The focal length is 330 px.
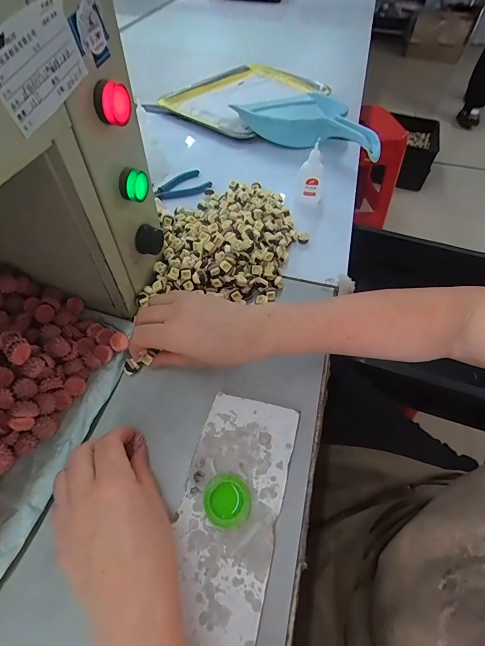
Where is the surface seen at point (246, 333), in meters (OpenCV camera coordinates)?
(0.003, 0.010, 0.291)

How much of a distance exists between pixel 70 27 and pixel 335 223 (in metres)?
0.364

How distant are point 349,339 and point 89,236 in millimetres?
249

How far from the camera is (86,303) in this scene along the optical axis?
1.208ft

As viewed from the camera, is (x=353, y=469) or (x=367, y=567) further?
(x=353, y=469)

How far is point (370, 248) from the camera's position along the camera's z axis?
857mm

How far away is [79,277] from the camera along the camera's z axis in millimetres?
335

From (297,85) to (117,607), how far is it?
0.930 metres

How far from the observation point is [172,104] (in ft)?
2.291

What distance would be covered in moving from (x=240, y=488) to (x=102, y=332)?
0.686 feet

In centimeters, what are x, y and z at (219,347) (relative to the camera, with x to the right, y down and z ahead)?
(-2.1, 2.2, 29.0)

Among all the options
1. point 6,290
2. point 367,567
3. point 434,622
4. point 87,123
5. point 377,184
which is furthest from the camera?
point 377,184

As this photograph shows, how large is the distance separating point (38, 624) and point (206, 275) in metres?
0.328

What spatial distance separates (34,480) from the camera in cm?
27.6

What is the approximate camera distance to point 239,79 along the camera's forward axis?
2.574 feet

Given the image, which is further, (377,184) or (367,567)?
(377,184)

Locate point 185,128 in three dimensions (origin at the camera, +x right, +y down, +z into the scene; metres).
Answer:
(-0.113, -0.389, 0.654)

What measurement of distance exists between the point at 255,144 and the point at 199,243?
1.072ft

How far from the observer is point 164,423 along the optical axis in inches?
12.75

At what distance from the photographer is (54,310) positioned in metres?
0.348

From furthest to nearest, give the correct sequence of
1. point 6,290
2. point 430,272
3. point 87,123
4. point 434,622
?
point 430,272
point 6,290
point 87,123
point 434,622

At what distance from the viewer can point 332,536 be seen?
439 millimetres

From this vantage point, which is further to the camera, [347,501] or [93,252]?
[347,501]
